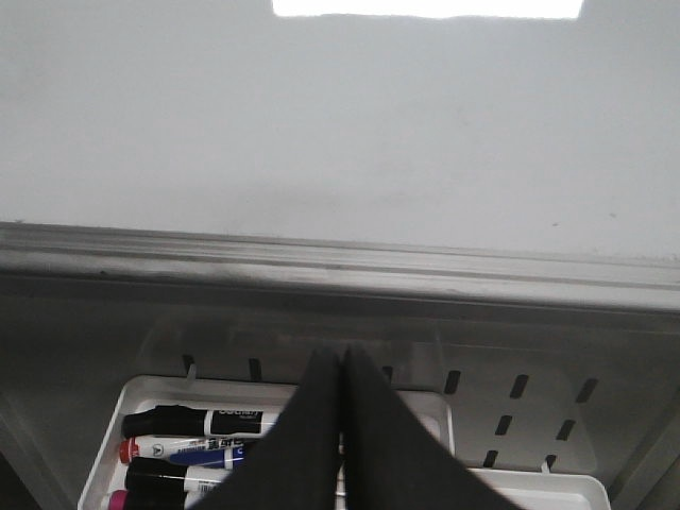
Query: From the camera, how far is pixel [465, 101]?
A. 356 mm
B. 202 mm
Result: B
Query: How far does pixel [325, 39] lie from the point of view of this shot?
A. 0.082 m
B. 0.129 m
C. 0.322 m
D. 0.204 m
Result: D
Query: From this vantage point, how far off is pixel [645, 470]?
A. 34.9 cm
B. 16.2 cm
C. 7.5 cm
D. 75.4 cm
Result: A
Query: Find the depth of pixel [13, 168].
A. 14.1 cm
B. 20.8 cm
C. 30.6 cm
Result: B
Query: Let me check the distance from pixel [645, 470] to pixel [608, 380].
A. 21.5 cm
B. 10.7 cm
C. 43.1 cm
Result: B
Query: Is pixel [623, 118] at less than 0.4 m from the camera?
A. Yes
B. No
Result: A
